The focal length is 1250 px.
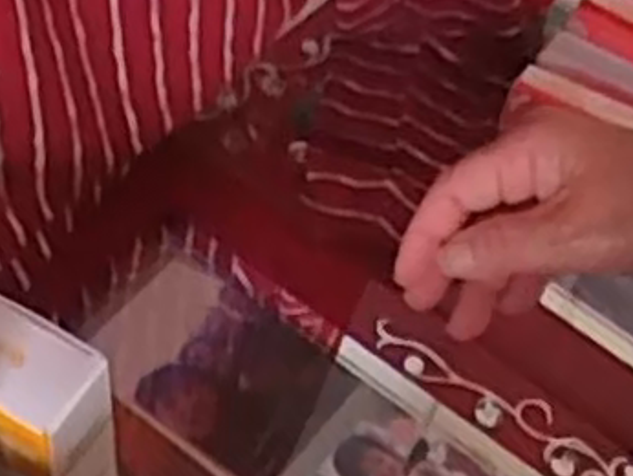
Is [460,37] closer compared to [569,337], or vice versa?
[569,337]

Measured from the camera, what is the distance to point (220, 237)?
2.173ft

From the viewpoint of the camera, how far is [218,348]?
2.038ft

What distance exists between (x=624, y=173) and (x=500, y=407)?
0.222 meters

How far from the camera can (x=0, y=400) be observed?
1.457 ft

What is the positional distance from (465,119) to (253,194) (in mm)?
140

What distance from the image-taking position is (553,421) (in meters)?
0.625

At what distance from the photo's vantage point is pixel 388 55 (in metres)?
0.741

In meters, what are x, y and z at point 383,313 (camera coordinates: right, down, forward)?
(0.034, 0.039, 0.645)

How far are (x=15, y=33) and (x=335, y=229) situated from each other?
0.732 feet

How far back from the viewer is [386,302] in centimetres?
64.6

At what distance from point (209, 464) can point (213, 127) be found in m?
0.204

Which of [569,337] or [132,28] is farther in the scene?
[569,337]

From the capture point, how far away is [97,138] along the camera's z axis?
1.932ft

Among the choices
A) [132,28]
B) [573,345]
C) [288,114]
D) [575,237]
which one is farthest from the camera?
[288,114]

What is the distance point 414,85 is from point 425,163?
0.164 ft

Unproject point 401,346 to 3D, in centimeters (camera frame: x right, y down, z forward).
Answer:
(4.3, 5.5, 63.4)

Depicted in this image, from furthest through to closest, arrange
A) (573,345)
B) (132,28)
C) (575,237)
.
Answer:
(573,345) → (132,28) → (575,237)

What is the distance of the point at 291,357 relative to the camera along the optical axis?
0.626m

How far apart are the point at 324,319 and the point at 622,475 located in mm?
166

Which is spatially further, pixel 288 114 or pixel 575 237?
pixel 288 114

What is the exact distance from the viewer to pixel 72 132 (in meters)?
0.570

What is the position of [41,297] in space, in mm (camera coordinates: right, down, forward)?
(-142, 31, 643)
